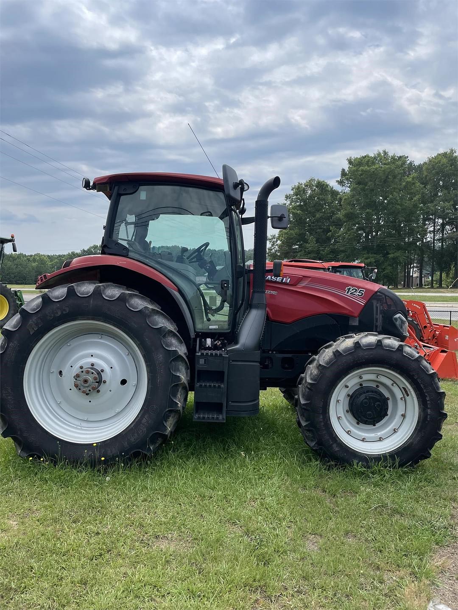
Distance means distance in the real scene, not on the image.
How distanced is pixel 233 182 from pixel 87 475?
247 cm

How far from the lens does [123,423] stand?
10.1 ft

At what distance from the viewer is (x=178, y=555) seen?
2.19m

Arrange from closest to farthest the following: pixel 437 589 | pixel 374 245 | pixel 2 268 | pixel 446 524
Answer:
pixel 437 589 < pixel 446 524 < pixel 2 268 < pixel 374 245

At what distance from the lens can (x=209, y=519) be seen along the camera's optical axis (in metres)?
2.48

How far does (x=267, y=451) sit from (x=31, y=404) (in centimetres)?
194

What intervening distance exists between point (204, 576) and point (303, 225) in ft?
142

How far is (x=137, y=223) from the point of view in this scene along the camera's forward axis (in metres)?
3.39

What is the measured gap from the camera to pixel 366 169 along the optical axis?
3853 cm

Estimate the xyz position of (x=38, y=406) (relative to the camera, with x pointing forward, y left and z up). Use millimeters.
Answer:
(3061, 1480, -793)

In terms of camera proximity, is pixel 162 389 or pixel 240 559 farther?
pixel 162 389

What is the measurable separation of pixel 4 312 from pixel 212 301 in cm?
895

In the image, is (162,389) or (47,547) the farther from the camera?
(162,389)

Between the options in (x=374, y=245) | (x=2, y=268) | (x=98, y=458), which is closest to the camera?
(x=98, y=458)

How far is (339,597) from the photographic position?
194cm

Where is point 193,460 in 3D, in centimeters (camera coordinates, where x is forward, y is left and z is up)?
(314, 29, -124)

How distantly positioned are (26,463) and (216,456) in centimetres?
147

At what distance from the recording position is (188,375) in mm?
3133

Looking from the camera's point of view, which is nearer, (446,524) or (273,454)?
(446,524)

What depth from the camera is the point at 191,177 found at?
332 centimetres

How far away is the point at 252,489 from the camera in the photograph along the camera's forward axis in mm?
2822

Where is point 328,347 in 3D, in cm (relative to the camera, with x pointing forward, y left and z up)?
(325, -83, -36)

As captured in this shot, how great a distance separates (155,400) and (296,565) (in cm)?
144
